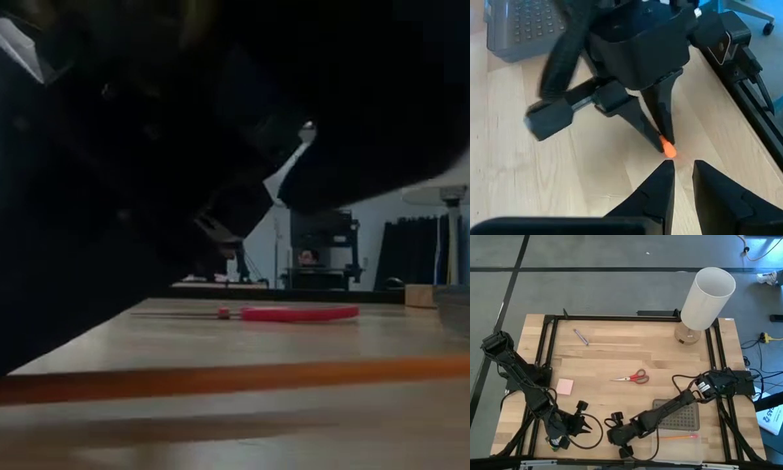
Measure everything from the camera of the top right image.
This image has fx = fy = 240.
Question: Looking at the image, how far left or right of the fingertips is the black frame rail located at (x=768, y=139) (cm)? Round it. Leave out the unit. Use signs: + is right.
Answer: 10

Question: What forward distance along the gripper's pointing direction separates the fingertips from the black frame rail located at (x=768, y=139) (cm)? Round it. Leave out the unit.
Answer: 14

